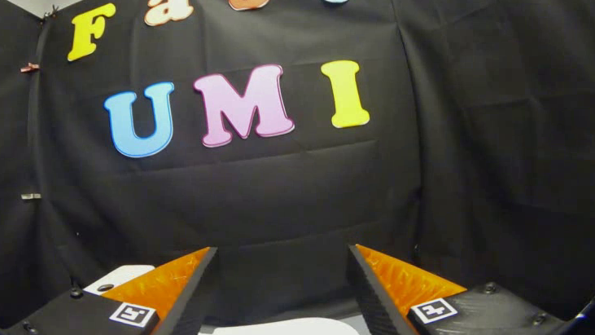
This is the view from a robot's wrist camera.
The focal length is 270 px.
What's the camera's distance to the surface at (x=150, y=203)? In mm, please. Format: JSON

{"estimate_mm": 982}

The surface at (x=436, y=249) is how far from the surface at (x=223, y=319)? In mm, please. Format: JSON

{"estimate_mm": 1055}

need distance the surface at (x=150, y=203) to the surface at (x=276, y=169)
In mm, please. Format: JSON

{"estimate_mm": 555}

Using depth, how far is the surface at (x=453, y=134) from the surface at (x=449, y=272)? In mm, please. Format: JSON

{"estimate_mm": 714}

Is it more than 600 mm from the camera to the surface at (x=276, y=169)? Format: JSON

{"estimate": true}

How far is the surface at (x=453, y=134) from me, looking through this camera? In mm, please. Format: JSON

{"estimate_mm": 977}

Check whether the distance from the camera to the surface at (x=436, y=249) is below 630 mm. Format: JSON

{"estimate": false}

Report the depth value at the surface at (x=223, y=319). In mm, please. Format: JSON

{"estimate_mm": 1040}

